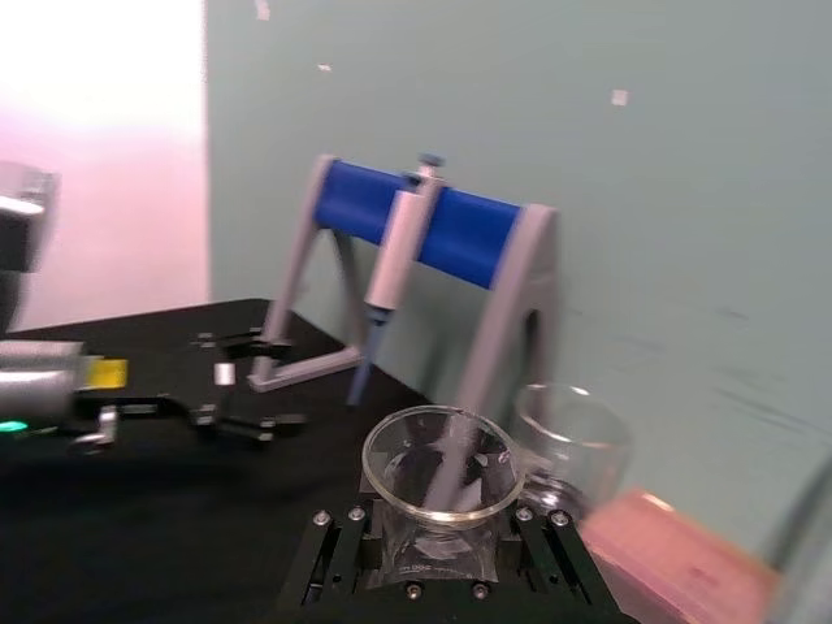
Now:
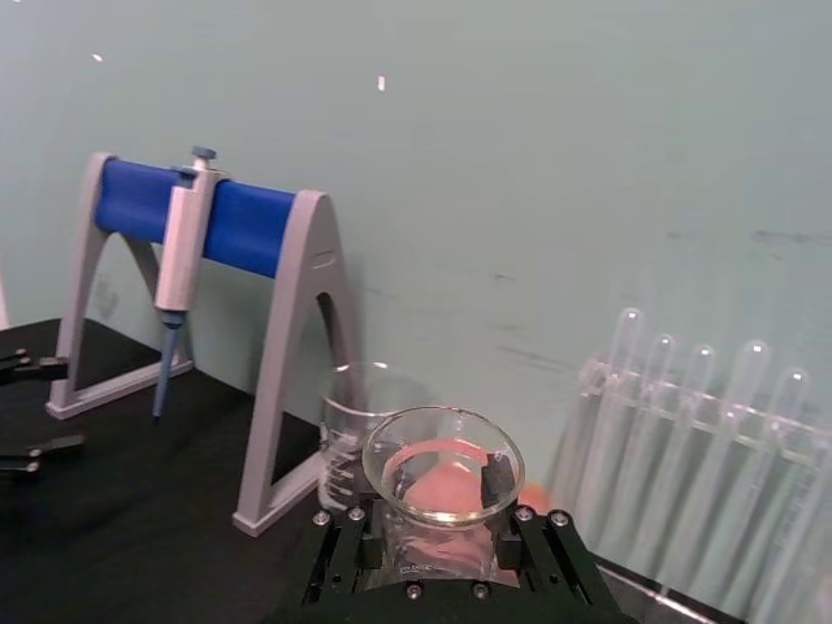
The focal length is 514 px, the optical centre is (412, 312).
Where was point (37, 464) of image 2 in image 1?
[271, 435]
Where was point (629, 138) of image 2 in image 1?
out of view
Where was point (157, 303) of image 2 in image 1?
[367, 299]
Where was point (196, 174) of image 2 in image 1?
[423, 180]
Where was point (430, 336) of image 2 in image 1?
[636, 367]
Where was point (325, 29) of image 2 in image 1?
[563, 41]
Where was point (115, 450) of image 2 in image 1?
[306, 429]
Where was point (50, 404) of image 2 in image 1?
[252, 377]
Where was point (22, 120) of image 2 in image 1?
[253, 124]
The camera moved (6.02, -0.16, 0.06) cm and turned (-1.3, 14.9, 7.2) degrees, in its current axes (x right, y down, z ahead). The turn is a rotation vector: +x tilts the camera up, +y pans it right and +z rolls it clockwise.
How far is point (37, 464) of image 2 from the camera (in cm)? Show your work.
Same point in image 1: (271, 435)
Lens distortion: small
Without the rotation = (271, 435) rotated by (1.3, -14.9, -7.2) degrees = (133, 463)
Parallax in x = 133 - 37 = 96 px
Pixels from centre = 133 - 412 = -279 px
Depth = (focal length × move right - pixels from centre × move ahead) / parallax = (514 × 6.02 - (-279) × 0.06) / 96 = (3094.28 - (-16.74)) / 96 = 3111.02 / 96 = 32.4 cm
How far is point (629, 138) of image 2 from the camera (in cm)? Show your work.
Same point in image 1: out of view, so can't triangulate
Depth ≈ 34.7 cm
